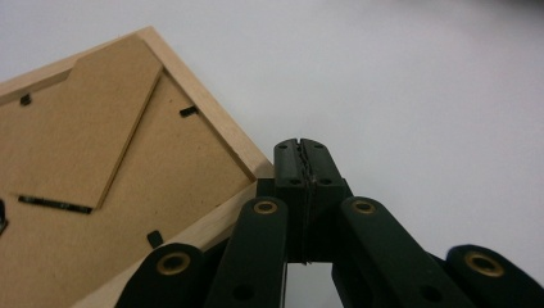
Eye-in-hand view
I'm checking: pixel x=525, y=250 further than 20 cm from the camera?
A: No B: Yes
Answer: A: No
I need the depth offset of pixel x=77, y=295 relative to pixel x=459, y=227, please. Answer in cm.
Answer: -2 cm
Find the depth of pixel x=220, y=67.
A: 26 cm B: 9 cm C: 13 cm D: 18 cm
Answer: D: 18 cm
